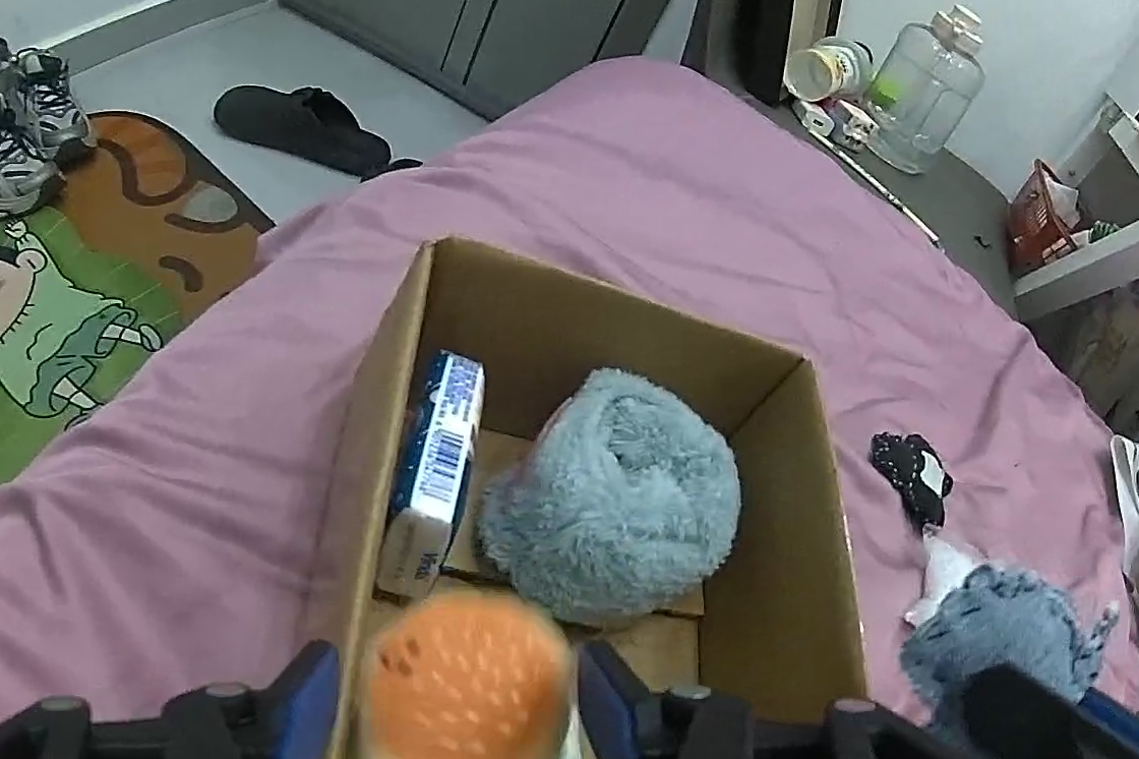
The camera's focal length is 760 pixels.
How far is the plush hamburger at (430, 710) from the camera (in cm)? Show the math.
Real span ≈ 3.7 cm
Endpoints: (356, 695), (563, 738)
Span in the image = √((563 - 356)² + (738 - 695)²) = 211 px
Depth = focal length · real span / span in the image = 760 · 3.7 / 211 = 13.3 cm
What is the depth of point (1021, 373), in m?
0.495
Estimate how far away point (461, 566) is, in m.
0.281
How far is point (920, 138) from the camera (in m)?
0.727
